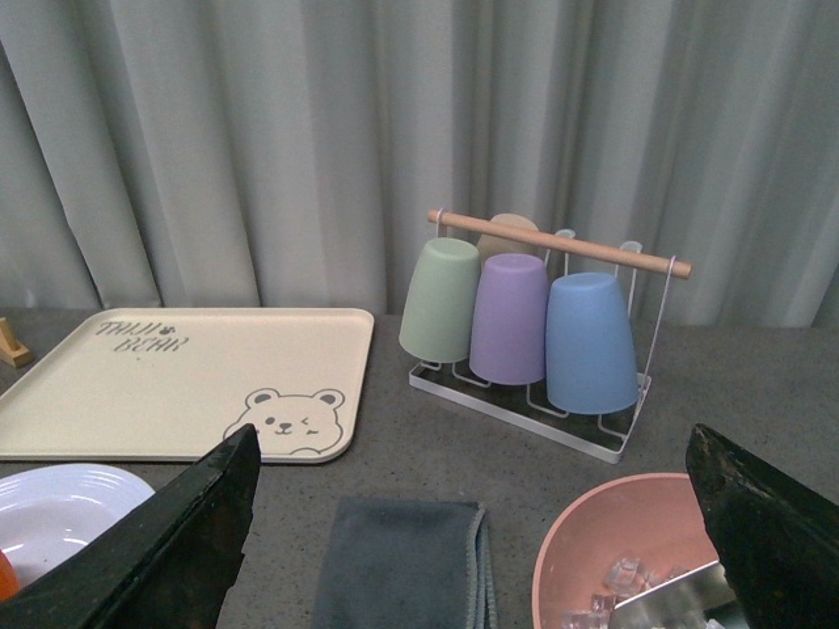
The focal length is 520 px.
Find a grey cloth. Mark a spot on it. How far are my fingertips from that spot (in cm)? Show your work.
Where the fingertips would meet: at (461, 438), depth ~ 10.0 cm
Grey cloth: at (407, 562), depth ~ 37.7 cm
Forward = object depth - fingertip depth = 37.7 - 10.0 = 27.7 cm
Right of the fingertips ~ -1.7 cm
Down from the fingertips ~ 15.3 cm
Distance = sqrt(forward**2 + right**2 + down**2) = sqrt(27.7**2 + (-1.7)**2 + 15.3**2) = 31.7 cm
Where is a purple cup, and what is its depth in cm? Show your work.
Location: (511, 302)
Edges: (506, 384), (512, 253)
Size in pixels = sqrt((512 - 506)**2 + (384 - 253)**2) = 131 px
Actual size ~ 11.9 cm
Distance = focal length * actual size / size in pixels = 520 * 11.9 / 131 = 47.2 cm
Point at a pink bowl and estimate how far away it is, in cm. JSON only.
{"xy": [645, 516], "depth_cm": 34.0}
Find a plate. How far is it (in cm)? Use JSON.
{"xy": [57, 507], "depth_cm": 41.2}
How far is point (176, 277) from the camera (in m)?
0.709
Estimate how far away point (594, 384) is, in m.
0.430
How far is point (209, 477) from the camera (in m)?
0.081
